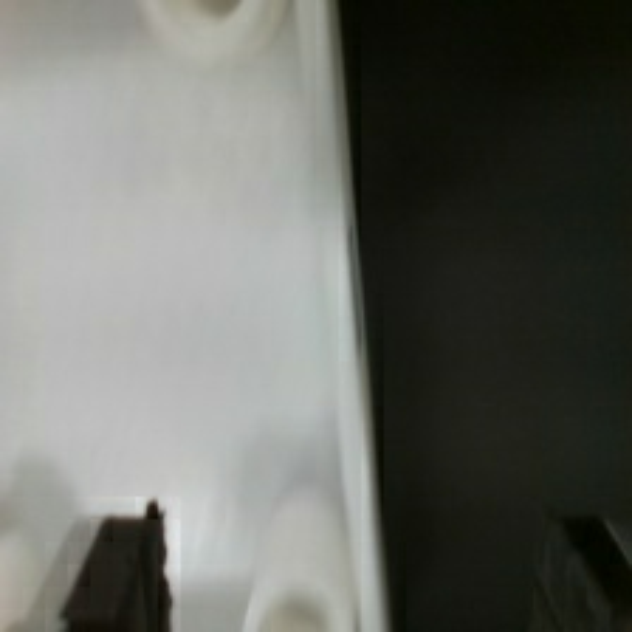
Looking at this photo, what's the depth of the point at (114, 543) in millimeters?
around 74 mm
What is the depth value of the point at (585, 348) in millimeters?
around 126 mm
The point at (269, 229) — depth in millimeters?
around 127 mm
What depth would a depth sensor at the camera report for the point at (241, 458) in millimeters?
around 144 mm
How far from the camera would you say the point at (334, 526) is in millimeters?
around 144 mm
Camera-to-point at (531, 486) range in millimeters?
around 136 mm
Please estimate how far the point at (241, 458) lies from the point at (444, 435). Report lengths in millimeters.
around 64 mm
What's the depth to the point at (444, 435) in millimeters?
around 136 mm
